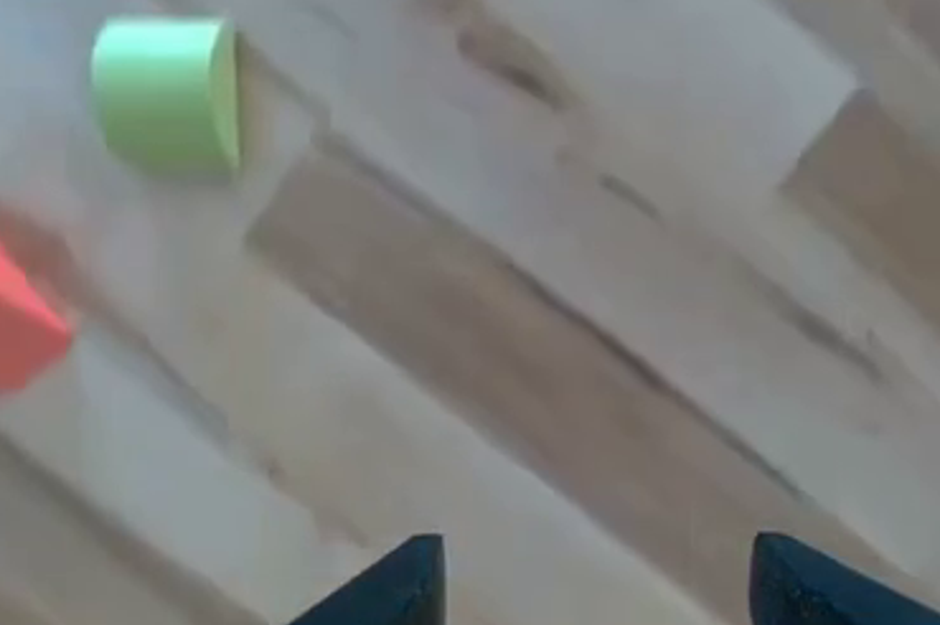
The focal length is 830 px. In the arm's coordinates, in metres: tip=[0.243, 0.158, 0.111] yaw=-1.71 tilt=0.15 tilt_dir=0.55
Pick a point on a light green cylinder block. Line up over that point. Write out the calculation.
Light green cylinder block: pixel (161, 59)
Where the gripper would land: (609, 385)
Gap right in the picture: about -0.108 m
Gap up in the picture: about 0.082 m
Picture right, in the arm's axes = (cos(yaw), sin(yaw)) = (cos(-1.71), sin(-1.71)) = (-0.139, -0.990)
Picture up, in the arm's axes = (-sin(yaw), cos(yaw)) = (0.990, -0.139)
Move = gap right * picture right + gap up * picture up = -0.108 * (-0.139, -0.990) + 0.082 * (0.990, -0.139) = (0.096, 0.096) m
Target = tip + move = (0.243, 0.158) + (0.096, 0.096) = (0.339, 0.254) m
Distance to move = sqrt(0.096^2 + 0.096^2) = 0.136 m
Lined up before the move (within 0.02 m)? 0.136 >= 0.02, so no
